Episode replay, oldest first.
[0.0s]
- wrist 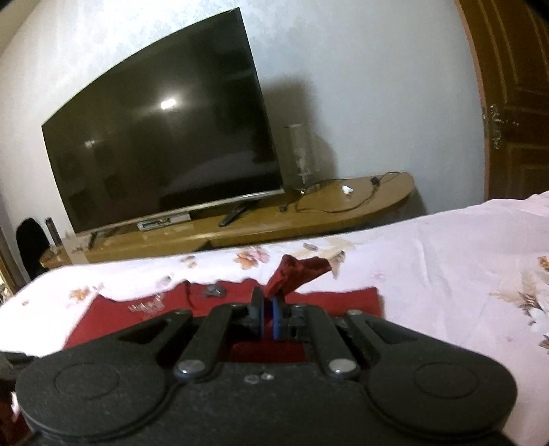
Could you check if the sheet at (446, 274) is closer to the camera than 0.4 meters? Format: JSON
{"result": true}
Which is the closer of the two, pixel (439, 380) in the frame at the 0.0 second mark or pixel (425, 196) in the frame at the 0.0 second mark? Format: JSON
{"result": "pixel (439, 380) in the frame at the 0.0 second mark"}
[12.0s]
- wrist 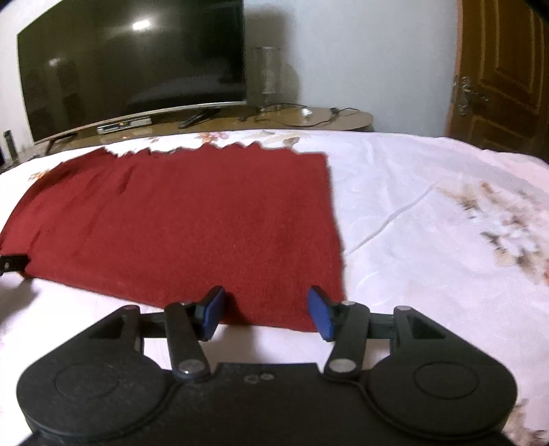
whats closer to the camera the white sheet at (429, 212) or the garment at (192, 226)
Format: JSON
{"result": "garment"}
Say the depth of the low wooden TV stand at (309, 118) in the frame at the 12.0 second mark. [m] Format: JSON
{"result_m": 0.85}
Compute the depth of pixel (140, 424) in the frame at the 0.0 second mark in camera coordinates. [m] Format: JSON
{"result_m": 0.03}
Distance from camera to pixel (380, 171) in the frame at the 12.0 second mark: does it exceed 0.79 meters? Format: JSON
{"result": false}
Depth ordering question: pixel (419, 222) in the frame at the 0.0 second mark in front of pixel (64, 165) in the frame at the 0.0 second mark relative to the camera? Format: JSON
{"result": true}
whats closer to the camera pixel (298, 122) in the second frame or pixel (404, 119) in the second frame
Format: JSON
{"result": "pixel (298, 122) in the second frame"}
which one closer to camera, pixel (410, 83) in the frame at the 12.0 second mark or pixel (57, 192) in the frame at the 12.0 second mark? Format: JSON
{"result": "pixel (57, 192) in the frame at the 12.0 second mark"}
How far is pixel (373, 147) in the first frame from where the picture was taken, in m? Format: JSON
{"result_m": 0.99}
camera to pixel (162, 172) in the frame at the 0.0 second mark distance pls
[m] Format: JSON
{"result_m": 0.92}
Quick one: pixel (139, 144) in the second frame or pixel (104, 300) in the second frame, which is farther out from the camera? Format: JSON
{"result": "pixel (139, 144) in the second frame"}
